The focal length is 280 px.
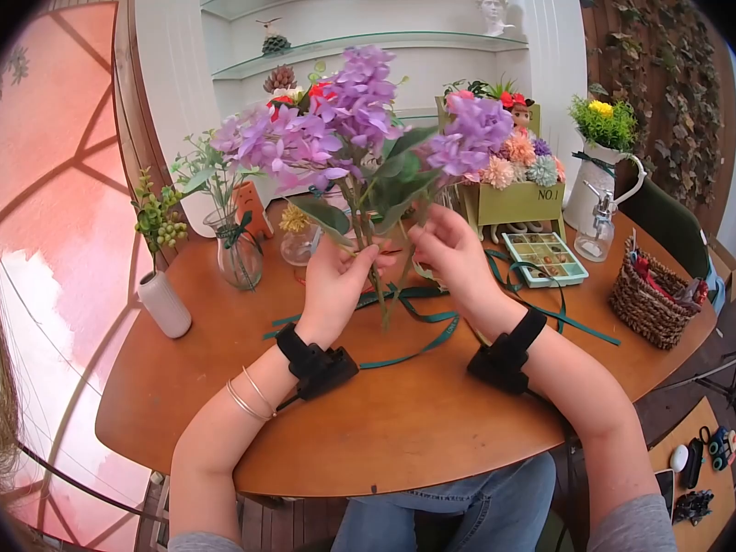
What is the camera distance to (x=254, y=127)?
0.614 ft

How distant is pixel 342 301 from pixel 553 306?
0.320m

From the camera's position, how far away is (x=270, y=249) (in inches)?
23.32

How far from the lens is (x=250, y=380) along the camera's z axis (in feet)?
0.736

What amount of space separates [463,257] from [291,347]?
17.5 centimetres

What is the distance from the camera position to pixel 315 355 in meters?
0.242

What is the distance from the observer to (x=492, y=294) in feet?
0.765

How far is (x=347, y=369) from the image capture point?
295 mm

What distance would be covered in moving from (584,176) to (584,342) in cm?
38.1

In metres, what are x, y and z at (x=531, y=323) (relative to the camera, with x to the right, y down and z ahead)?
(0.147, 0.042, 0.221)

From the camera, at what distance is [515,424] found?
9.36 inches

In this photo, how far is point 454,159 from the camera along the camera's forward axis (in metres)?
0.233

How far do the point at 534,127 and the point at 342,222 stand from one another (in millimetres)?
473

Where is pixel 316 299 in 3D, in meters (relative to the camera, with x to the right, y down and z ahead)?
(-0.046, 0.021, 0.249)

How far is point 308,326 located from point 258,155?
15.2 cm

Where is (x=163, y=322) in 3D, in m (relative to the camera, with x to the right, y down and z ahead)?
(-0.315, 0.068, 0.345)

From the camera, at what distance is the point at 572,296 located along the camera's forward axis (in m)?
0.365

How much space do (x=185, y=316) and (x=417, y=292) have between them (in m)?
0.374
